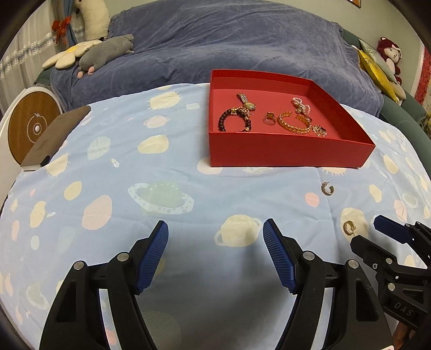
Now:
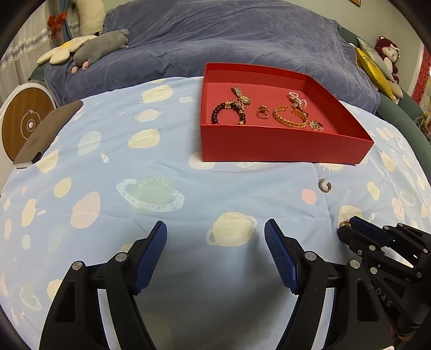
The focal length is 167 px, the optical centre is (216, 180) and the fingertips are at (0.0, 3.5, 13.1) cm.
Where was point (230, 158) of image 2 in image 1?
[236, 164]
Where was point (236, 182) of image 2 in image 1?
[242, 186]
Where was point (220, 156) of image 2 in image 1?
[227, 162]
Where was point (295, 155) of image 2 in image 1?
[299, 160]
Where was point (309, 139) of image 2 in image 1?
[312, 145]
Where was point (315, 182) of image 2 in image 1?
[318, 185]
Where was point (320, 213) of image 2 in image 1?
[323, 216]
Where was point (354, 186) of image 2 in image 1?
[356, 189]
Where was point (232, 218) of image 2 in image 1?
[238, 220]
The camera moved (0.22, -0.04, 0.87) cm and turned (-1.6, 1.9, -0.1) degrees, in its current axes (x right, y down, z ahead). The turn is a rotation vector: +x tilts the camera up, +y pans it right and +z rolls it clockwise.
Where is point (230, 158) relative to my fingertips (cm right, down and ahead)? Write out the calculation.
In image 1: (236, 164)
Lens distortion: small
Without the rotation = (236, 164) rotated by (1.6, -1.9, 0.1) degrees = (230, 159)
Shift in y = 159 - 158 = 1 px, too small to triangulate
Estimated depth ≈ 18.1 cm
Right of the camera = (x - centre x) × depth / focal length = (230 - 216) × 18.1 / 167 = 1.5 cm
Down from the camera = (y - centre y) × depth / focal length = (158 - 180) × 18.1 / 167 = -2.4 cm
Offset = (right, down, depth) - fingertips = (1.5, -2.4, 18.1) - (0.0, 3.5, 13.1) = (1.5, -5.9, 5.0) cm
Would closing now pinch that exact spot? no
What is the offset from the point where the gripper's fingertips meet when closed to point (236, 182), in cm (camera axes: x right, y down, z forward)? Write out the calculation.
In image 1: (242, 186)
Lens distortion: small
Without the rotation = (242, 186) rotated by (1.6, -1.9, 0.1) degrees = (236, 181)
Shift in y = 181 - 182 = -1 px, too small to triangulate
Estimated depth ≈ 16.9 cm
Right of the camera = (x - centre x) × depth / focal length = (236 - 216) × 16.9 / 167 = 2.0 cm
Down from the camera = (y - centre y) × depth / focal length = (182 - 180) × 16.9 / 167 = 0.2 cm
Offset = (right, down, depth) - fingertips = (2.0, 0.2, 16.9) - (0.0, 3.5, 13.1) = (2.0, -3.3, 3.8) cm
Would closing now pinch that exact spot? no
